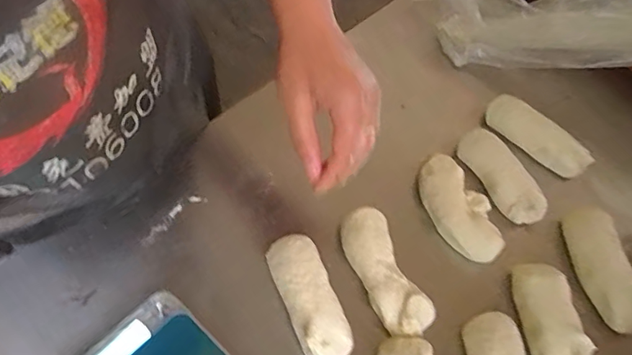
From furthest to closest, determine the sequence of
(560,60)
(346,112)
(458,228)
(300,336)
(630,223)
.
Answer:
(560,60) → (630,223) → (458,228) → (300,336) → (346,112)

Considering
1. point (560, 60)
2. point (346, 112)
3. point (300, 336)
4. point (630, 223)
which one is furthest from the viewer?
point (560, 60)

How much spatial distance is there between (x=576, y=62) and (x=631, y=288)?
9.84 inches

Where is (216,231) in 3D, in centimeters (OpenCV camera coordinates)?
(-12.7, 6.9, 61.1)

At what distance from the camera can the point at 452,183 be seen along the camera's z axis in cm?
46.9

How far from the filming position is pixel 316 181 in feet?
1.166

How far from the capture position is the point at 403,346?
1.297ft

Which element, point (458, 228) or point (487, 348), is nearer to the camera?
point (487, 348)

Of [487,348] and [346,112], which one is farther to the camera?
[487,348]

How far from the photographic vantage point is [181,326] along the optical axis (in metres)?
0.360

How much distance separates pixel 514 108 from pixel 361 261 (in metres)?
0.252

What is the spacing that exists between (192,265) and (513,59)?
45.1 cm

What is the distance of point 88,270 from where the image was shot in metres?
0.615

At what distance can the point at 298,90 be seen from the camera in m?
0.333

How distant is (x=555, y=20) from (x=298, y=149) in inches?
14.80

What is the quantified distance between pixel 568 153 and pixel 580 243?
0.096 m

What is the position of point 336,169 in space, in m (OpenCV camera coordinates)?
(0.014, -0.006, 0.346)

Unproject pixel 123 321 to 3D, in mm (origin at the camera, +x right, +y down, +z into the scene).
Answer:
(-145, 109, 355)

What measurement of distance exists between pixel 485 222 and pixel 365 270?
0.402 feet

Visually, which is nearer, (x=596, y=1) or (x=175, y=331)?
(x=175, y=331)

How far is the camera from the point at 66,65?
217 mm

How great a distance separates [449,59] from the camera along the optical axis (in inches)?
23.19

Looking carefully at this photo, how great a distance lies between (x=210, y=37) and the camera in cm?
52.3
